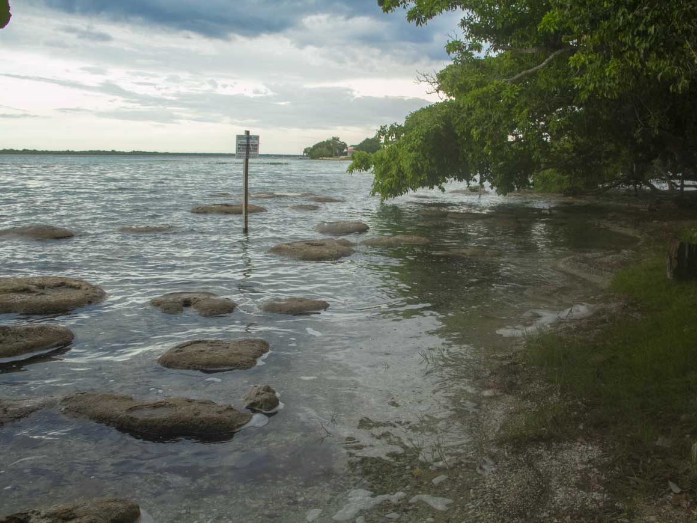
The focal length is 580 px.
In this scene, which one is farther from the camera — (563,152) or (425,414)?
(563,152)

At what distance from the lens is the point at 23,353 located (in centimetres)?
830

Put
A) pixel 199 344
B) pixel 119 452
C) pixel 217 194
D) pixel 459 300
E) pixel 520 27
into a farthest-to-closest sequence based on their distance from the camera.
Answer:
pixel 217 194
pixel 520 27
pixel 459 300
pixel 199 344
pixel 119 452

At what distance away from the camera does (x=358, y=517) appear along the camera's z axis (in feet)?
15.2

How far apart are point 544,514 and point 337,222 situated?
19623 mm

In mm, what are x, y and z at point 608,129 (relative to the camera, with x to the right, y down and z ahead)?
(10203, -5166, 22745)

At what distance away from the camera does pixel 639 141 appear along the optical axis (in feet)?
65.0

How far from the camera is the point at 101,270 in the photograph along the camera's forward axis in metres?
14.7

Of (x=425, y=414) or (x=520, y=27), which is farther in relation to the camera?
(x=520, y=27)

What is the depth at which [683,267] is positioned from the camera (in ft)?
34.4

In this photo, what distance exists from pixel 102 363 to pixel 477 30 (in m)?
18.3

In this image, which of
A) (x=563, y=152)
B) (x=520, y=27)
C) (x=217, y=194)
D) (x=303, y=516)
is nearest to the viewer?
(x=303, y=516)

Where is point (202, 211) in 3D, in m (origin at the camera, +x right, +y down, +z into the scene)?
(-7.34, -2.52, 29.19)

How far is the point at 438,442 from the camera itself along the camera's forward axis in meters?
5.79

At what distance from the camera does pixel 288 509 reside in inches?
188

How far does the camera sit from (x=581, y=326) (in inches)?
354

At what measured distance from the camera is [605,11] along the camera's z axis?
10108 millimetres

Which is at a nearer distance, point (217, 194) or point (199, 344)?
point (199, 344)

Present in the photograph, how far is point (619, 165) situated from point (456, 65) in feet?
46.0

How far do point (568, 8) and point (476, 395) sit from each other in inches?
323

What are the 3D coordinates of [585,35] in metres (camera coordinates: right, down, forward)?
(4.92, -4.69, 12.06)

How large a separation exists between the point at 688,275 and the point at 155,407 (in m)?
9.33

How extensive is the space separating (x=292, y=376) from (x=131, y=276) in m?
7.75
